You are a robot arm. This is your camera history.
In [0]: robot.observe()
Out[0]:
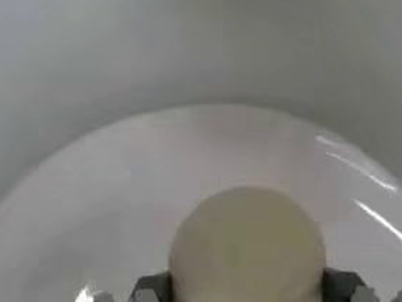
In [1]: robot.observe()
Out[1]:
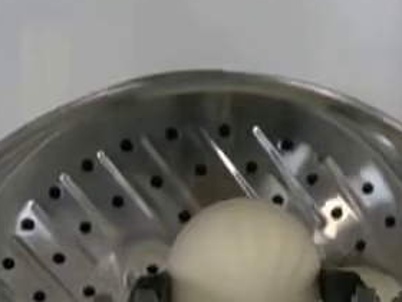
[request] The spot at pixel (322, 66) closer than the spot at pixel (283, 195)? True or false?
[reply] False
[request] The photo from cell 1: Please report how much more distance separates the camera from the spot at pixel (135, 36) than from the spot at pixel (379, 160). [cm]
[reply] ~13.2 cm
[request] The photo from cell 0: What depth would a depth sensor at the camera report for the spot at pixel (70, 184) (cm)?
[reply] ~25.6 cm
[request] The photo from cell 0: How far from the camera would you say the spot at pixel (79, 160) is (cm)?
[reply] ~25.4 cm
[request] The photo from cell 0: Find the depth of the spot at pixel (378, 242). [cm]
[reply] ~27.6 cm
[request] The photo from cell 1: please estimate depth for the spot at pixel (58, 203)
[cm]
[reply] ~25.7 cm
